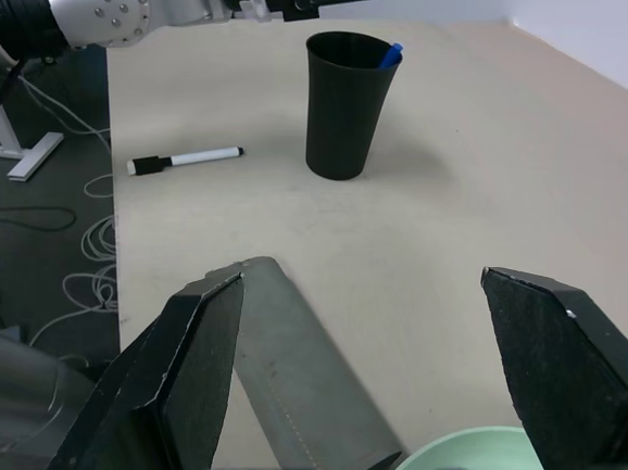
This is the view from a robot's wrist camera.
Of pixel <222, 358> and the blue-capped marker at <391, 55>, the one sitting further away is the blue-capped marker at <391, 55>.
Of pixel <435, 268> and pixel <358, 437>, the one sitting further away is pixel <435, 268>.
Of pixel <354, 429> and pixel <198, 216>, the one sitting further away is pixel <198, 216>.
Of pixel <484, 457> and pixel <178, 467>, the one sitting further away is pixel <484, 457>.
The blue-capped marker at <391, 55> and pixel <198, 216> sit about 215 mm from each other.
